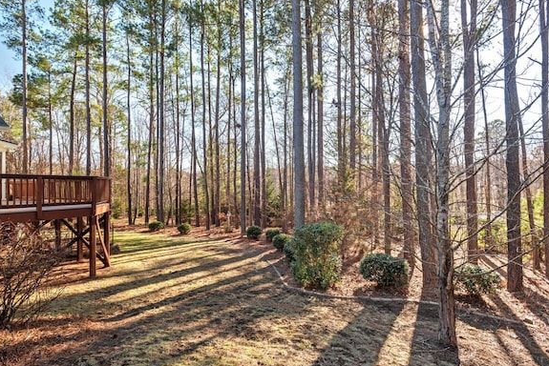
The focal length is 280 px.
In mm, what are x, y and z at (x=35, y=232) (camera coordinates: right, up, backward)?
(-3384, -699, -3868)

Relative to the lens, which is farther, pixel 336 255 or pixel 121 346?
pixel 336 255

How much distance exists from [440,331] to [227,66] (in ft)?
55.4

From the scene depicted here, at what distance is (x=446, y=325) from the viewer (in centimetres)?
372

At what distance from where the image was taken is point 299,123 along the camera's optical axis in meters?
8.19

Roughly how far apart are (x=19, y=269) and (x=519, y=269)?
30.0 ft

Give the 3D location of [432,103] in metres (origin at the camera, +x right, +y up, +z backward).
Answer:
(2.10, 1.06, -3.71)

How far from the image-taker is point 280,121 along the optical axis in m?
21.6

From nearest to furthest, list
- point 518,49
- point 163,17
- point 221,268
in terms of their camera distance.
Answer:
point 518,49, point 221,268, point 163,17

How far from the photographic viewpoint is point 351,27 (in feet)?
25.9

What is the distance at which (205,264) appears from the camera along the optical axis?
8210 mm

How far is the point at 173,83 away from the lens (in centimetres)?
1957

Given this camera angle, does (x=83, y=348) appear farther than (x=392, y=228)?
No

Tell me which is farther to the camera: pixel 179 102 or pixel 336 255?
pixel 179 102

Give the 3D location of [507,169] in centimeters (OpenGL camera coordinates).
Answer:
(436, 26, -523)

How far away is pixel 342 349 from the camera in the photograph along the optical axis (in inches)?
142

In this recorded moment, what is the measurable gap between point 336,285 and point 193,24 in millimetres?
14978

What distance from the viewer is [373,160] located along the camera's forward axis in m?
6.72

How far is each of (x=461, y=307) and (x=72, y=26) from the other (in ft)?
62.3

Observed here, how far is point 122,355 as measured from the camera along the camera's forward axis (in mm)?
3083

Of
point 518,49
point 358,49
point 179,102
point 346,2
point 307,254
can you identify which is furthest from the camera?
point 179,102

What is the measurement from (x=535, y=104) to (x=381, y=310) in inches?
159

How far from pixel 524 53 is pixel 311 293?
517cm
